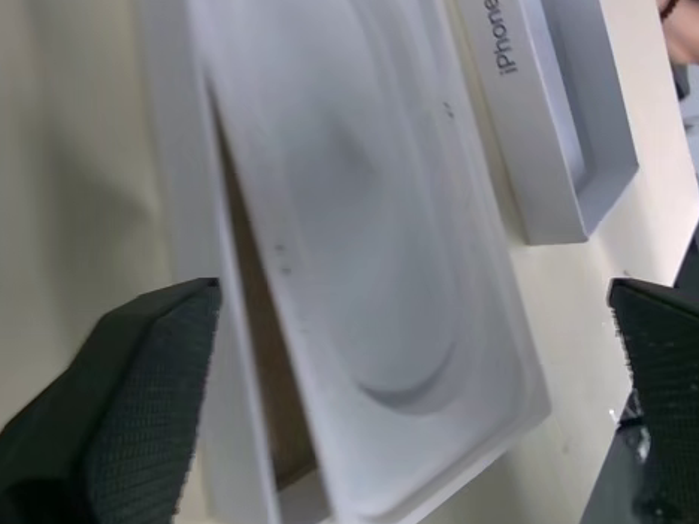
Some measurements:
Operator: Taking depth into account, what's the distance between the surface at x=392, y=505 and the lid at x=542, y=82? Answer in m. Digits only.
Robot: 0.172
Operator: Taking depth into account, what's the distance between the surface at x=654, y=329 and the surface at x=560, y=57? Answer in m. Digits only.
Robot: 0.261
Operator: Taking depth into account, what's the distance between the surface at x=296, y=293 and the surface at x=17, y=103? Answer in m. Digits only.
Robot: 0.064
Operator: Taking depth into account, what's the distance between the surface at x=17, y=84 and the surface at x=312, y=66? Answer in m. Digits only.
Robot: 0.072
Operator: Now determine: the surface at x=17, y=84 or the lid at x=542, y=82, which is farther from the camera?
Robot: lid at x=542, y=82
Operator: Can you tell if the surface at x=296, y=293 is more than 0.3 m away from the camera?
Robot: no
